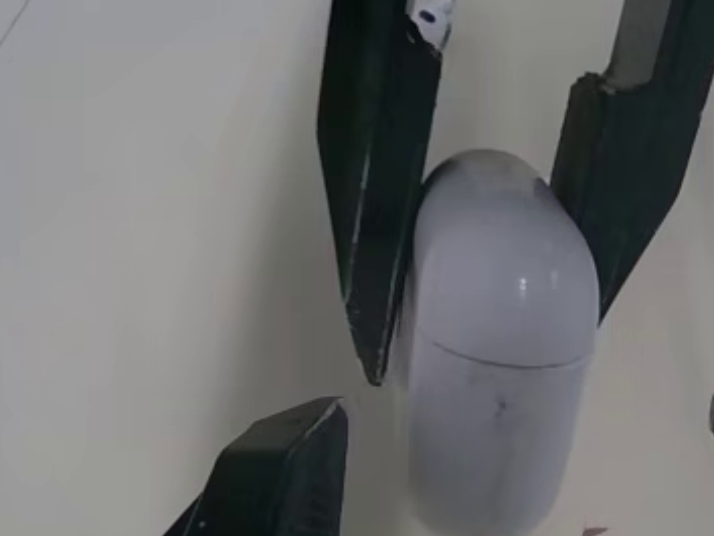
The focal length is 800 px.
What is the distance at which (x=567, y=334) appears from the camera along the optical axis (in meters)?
0.09

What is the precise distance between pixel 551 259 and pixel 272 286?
163 mm

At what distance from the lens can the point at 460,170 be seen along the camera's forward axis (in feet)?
0.35

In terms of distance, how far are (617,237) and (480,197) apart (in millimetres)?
21

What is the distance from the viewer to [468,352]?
3.41 inches

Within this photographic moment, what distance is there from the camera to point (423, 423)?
0.303ft

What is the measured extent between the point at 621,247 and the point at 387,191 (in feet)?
0.10

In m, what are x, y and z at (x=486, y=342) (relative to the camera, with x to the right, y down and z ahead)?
(0.014, 0.008, 0.085)

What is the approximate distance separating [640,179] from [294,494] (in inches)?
2.48

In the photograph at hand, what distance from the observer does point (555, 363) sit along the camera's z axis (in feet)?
0.28

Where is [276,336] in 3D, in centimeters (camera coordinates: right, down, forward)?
(-2.3, 2.0, 23.4)

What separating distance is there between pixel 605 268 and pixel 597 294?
0.040ft

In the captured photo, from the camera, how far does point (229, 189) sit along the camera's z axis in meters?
0.27

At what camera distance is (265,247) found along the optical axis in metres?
0.25

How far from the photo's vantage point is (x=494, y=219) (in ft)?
0.31

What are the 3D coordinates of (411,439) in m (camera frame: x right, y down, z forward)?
(0.007, 0.021, 0.096)

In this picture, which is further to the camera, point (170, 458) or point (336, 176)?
point (170, 458)

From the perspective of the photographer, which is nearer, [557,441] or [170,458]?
[557,441]

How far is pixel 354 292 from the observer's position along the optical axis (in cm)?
10.4
